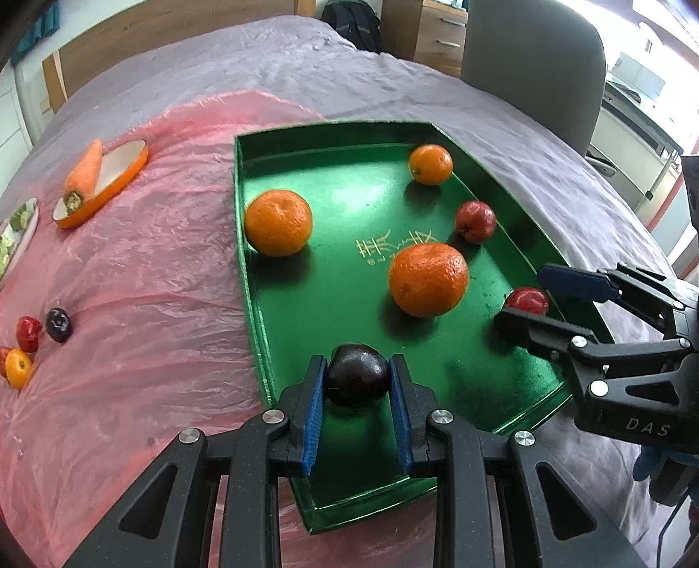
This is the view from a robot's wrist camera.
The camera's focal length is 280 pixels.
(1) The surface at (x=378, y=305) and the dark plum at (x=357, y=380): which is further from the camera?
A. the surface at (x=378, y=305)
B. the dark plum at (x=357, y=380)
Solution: A
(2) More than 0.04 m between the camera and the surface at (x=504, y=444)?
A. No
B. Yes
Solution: B
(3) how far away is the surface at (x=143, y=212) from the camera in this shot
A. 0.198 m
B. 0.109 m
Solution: A
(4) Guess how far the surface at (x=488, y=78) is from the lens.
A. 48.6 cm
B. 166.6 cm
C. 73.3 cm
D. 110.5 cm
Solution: A
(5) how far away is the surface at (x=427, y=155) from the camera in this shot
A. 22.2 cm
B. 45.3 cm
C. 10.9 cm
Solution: A
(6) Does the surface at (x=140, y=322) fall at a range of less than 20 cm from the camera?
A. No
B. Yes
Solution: B
